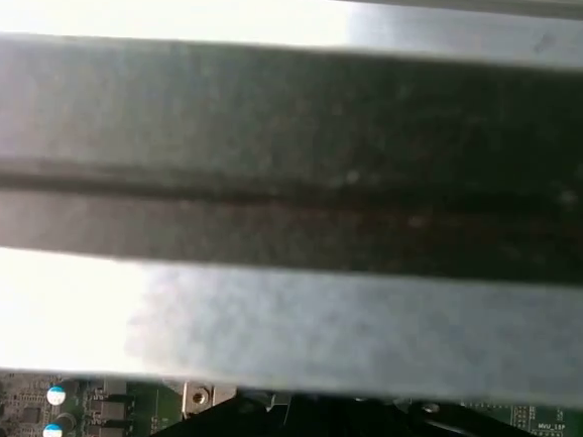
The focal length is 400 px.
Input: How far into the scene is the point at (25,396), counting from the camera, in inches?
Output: 6.7 in.
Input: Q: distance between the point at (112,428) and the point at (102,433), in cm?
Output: 0.5 cm.
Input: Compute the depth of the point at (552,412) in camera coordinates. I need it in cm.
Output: 16.7 cm.
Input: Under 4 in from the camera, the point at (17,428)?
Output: No.
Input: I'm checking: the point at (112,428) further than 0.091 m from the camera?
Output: Yes.
